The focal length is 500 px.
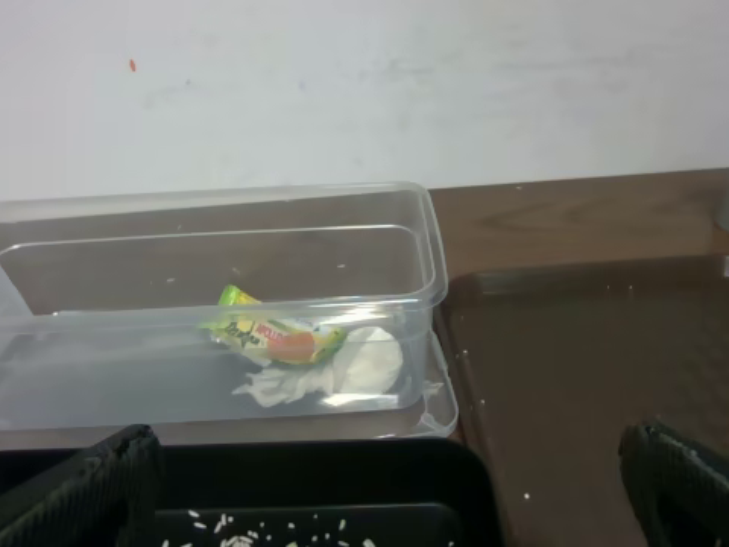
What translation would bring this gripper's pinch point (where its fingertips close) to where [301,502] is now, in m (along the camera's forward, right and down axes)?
(0.167, -0.037, 0.087)

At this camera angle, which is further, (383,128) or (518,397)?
(383,128)

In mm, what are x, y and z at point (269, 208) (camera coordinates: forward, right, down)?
(362, -68, -47)

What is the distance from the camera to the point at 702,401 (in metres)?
0.298

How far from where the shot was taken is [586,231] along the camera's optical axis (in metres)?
0.494

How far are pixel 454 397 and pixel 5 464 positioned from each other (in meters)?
0.248

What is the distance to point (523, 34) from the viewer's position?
0.522 metres

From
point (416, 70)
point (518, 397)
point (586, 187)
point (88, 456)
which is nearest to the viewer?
point (88, 456)

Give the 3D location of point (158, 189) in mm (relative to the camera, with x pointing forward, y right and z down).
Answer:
(593, -242, -99)

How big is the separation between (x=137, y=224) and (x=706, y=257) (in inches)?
18.52

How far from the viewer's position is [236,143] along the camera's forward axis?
1.866 ft

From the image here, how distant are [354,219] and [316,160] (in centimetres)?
24.2

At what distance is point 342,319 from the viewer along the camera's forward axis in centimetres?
26.1

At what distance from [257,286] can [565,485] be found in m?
0.262

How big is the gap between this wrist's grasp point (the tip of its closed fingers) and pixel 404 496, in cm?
18.3

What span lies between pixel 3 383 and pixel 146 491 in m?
0.262

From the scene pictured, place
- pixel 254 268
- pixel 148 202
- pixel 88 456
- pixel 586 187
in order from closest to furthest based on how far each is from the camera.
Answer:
pixel 88 456, pixel 148 202, pixel 254 268, pixel 586 187

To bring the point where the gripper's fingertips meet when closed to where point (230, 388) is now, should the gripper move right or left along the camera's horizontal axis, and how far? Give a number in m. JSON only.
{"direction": "left", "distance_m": 0.084}

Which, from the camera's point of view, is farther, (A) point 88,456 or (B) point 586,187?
(B) point 586,187

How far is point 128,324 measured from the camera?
25.7 cm

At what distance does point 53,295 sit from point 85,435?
0.134 m

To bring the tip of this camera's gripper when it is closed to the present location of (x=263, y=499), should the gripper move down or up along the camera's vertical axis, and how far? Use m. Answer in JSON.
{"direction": "down", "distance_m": 0.085}

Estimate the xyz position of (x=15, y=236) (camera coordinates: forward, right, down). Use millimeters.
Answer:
(368, -252, -27)

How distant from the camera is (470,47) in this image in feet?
1.728

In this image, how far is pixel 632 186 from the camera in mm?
581

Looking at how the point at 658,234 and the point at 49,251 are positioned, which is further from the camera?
the point at 658,234

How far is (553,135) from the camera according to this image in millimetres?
579
